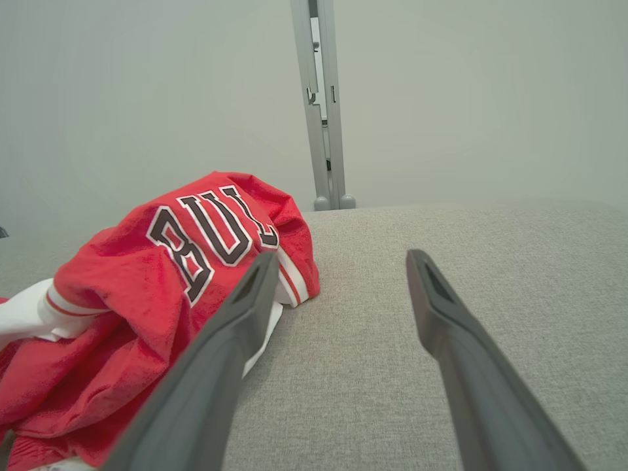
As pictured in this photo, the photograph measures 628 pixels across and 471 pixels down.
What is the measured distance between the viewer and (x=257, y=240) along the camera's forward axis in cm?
22.3

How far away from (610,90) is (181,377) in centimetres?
94.1

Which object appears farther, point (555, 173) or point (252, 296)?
point (555, 173)

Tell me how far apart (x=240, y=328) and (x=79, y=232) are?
0.55 m

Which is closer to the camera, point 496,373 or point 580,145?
point 496,373

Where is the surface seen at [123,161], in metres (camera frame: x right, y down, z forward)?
(-0.490, -0.189, 0.848)

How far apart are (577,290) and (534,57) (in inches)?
23.69

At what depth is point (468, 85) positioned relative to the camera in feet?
2.22

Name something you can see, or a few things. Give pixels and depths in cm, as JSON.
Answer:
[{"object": "metal post", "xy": [324, 104], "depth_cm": 73.5}, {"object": "garment", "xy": [127, 294], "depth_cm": 17.9}]

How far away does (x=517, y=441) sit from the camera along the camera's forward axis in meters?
0.05

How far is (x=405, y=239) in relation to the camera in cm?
36.6

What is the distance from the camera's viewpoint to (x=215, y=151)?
81.1 cm

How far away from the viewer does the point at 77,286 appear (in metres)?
0.18

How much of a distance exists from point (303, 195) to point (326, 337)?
62.3 cm

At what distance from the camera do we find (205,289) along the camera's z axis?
0.20m

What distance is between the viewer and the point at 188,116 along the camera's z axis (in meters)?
0.78

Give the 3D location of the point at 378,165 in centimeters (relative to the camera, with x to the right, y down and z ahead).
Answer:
(16.0, -17.1, 79.0)

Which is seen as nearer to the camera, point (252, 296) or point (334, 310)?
point (252, 296)
